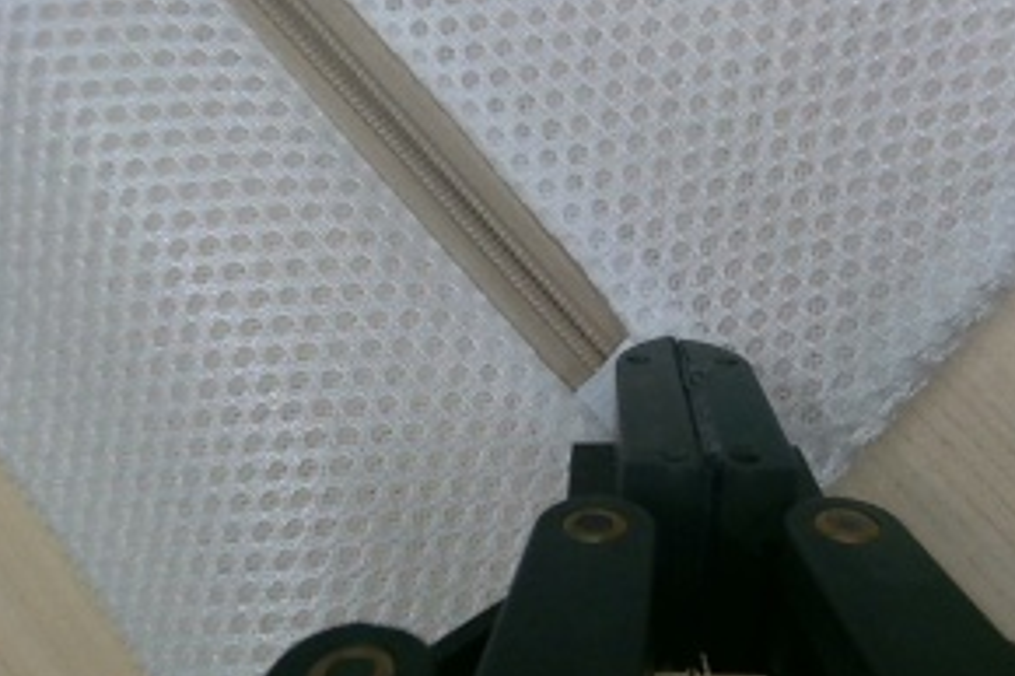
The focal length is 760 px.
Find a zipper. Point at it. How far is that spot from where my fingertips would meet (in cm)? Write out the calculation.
Where the fingertips would meet: pixel (671, 404), depth ≈ 11.2 cm
Zipper: pixel (414, 169), depth ≈ 12.0 cm
Ahead = object depth − fingertip depth = 12.0 − 11.2 = 0.8 cm
Right of the fingertips ≈ -4.0 cm
Down from the fingertips ≈ -3.7 cm
Straight-line distance = √(ahead² + right² + down²) = √(0.8² + (-4.0)² + (-3.7)²) = 5.5 cm
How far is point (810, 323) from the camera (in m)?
0.108
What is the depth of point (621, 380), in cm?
8.7
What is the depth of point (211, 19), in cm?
12.7
